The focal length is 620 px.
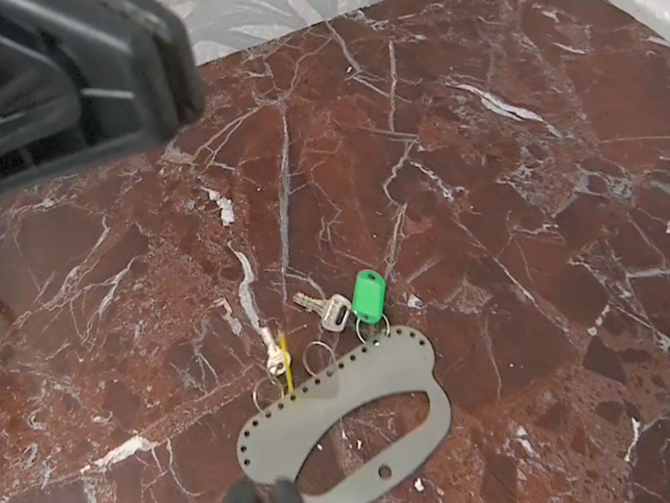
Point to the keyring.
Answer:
(399,359)

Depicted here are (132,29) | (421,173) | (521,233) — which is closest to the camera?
(132,29)

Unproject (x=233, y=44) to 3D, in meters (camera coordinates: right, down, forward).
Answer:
(-0.134, -0.253, 0.773)

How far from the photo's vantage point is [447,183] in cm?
56.1

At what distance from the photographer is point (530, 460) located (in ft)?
1.40

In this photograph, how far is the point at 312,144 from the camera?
1.984ft

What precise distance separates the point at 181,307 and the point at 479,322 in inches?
9.01

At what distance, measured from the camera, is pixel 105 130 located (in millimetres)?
84

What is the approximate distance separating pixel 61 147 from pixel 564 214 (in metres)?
0.49

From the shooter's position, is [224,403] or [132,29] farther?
[224,403]

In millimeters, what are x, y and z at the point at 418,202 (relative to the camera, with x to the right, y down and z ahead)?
(68, -43, 553)

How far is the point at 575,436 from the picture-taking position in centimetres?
43.4

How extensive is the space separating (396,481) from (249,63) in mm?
446

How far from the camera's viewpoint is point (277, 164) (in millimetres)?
593

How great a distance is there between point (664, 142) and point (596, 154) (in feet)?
0.19

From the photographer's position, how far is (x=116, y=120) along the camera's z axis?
8.1 cm

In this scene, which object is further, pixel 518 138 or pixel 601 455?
pixel 518 138

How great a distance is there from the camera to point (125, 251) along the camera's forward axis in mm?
544
